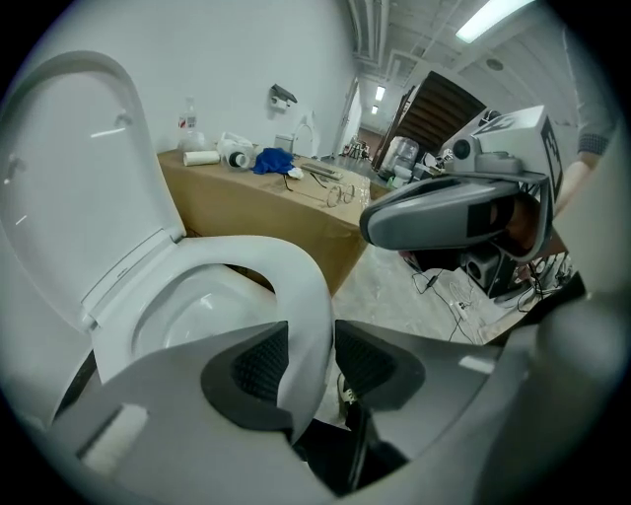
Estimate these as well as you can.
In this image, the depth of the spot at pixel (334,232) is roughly 26.2 centimeters.
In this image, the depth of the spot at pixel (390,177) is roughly 296.2 centimeters.
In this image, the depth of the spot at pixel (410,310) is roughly 94.7 centimeters.
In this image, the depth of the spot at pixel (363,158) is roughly 471.5 centimeters.
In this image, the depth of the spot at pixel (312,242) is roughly 29.0 centimeters.
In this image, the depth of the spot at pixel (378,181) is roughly 273.5 centimeters.
